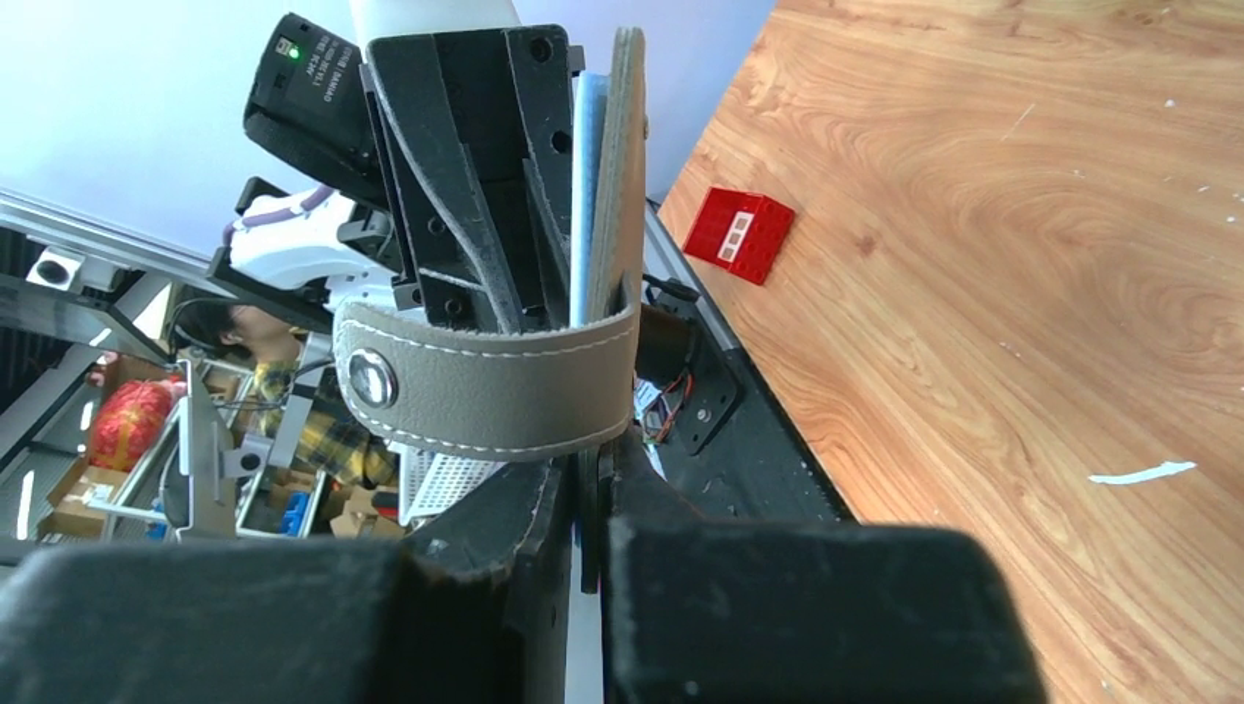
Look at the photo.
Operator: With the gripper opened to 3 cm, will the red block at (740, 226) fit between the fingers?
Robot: no
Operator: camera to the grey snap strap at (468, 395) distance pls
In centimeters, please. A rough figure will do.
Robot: Somewhere near 9 cm.
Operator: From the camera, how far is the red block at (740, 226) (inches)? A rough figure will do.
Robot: I'd say 19 in.
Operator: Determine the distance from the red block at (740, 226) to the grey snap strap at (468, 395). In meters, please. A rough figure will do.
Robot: Just about 0.43 m.
